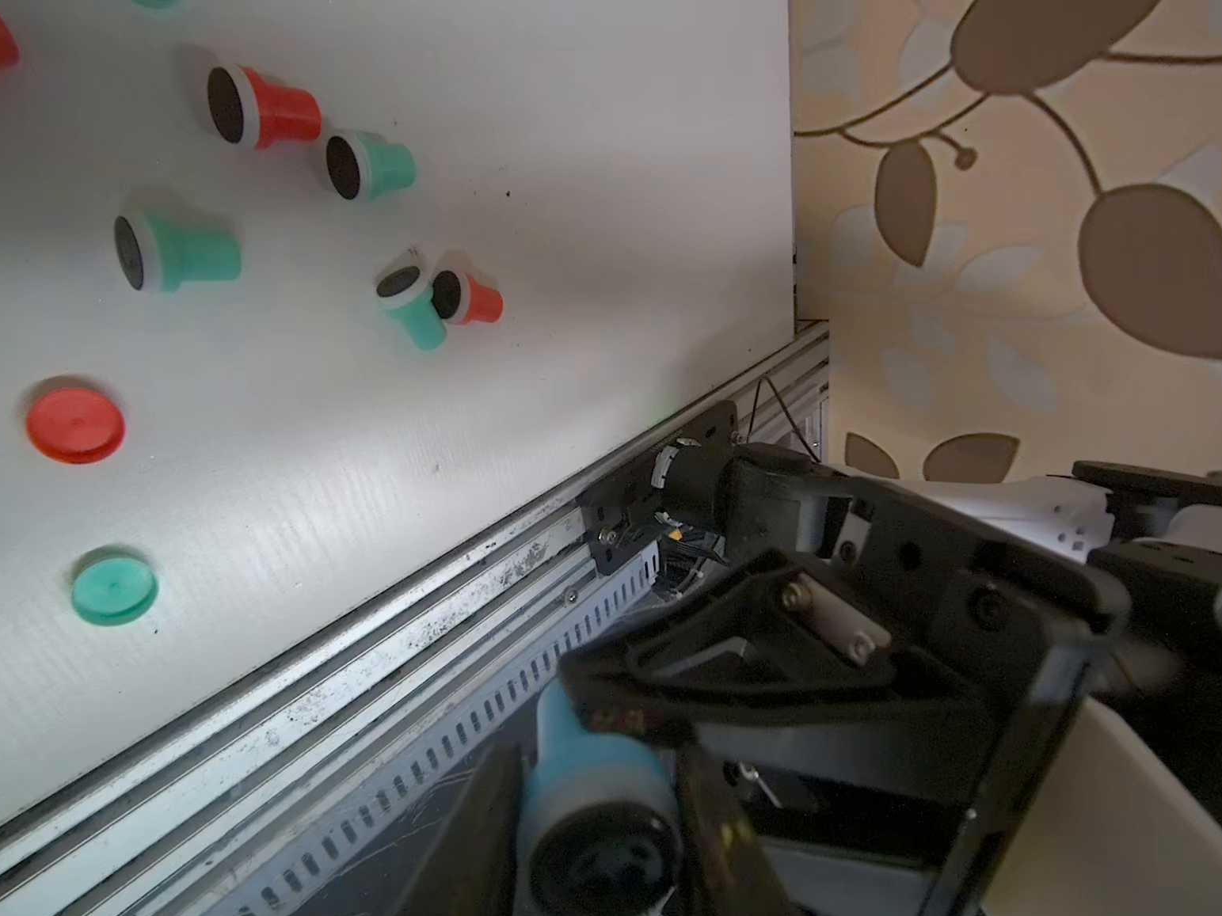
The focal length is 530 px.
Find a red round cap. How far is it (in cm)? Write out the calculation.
Location: (74, 423)
Edge pixels: (75, 388), (75, 463)
Apparent size = 463 - 388 = 75 px
Real size ≈ 2.6 cm
Depth = focal length × real size / apparent size = 530 × 2.6 / 75 = 18.4 cm
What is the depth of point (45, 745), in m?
0.209
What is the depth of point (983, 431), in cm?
55.6
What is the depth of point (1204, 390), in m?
0.430
